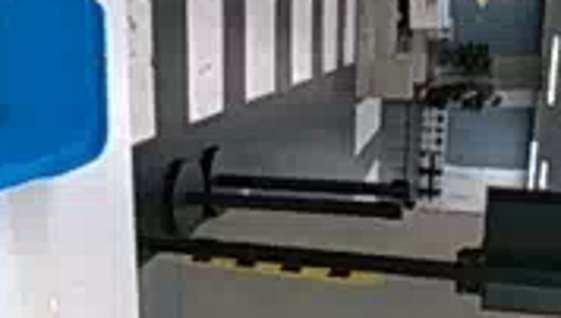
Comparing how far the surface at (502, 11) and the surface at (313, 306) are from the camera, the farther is the surface at (502, 11).
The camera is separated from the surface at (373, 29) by 7.09 metres.
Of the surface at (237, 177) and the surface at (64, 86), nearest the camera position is the surface at (64, 86).
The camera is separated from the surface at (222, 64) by 3.16 metres.
